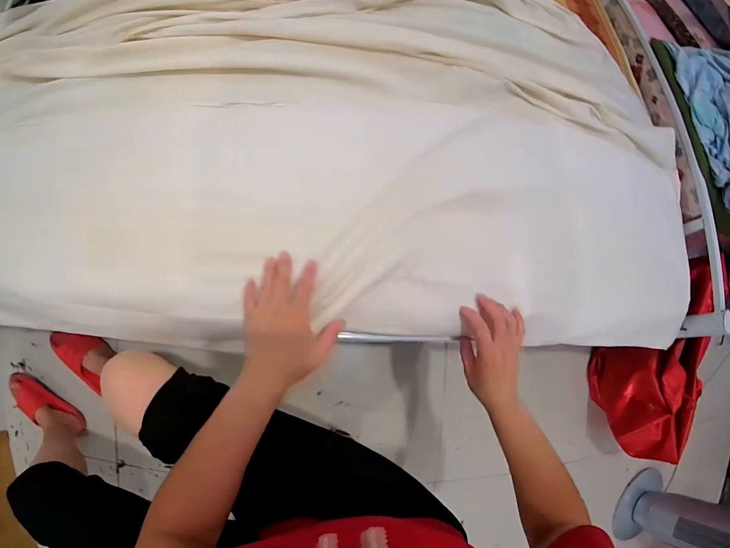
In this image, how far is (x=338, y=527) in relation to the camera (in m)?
0.28

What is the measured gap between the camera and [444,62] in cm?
57.3

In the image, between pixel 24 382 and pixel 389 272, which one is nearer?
pixel 389 272

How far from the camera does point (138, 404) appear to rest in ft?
1.26

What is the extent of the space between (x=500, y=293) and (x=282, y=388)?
0.33 metres

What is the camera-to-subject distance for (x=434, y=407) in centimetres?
91.5

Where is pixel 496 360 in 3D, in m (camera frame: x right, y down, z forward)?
(0.178, 0.113, 0.492)

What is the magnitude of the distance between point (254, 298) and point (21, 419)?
34.41 inches

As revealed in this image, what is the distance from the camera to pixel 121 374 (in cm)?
40.2

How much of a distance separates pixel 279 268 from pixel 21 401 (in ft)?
2.58

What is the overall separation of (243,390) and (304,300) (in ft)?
0.43

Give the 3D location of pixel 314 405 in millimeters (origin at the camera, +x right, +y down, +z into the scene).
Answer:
(-111, 302, 857)

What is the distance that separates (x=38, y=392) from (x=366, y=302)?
82.7 centimetres

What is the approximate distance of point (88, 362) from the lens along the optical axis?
702 millimetres

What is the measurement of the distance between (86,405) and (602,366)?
1408 millimetres

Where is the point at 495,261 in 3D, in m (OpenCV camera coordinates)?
(0.190, -0.019, 0.544)

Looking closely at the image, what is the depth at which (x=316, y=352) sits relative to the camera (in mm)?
444

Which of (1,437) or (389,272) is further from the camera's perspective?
(1,437)

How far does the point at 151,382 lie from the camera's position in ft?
1.30

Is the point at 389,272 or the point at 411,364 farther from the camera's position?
the point at 411,364

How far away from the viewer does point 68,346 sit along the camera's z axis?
68.9 cm
